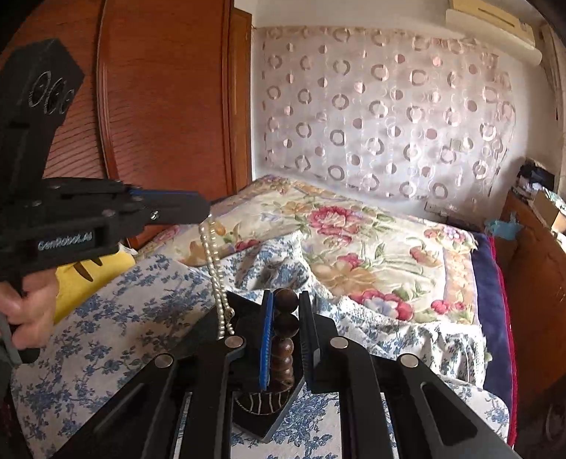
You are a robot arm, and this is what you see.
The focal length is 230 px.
Input: Taking the black box at pixel [265, 422] as the reference, how far behind it is the wooden wardrobe at pixel [157, 104] in depth in cm? Round it.
Output: 62
Input: Need to know the nearer one: the surface at [318, 196] or the blue floral cloth at pixel [113, 326].
Output: blue floral cloth at pixel [113, 326]
Input: Now determine: the surface at [423, 306] or the surface at [425, 181], which is farther from the camera?
Output: surface at [425, 181]
Input: Which of the surface at [422, 331] and the surface at [395, 79] is at the greater distance from the camera?
Output: surface at [395, 79]
Input: how far between the wooden wardrobe at pixel [157, 104] and the blue floral cloth at pixel [113, 326]
(Unit: cm) Round it.
Output: 90
Input: Determine whether the surface at [296, 170] or the surface at [210, 64] is closer to the camera.
Output: surface at [210, 64]
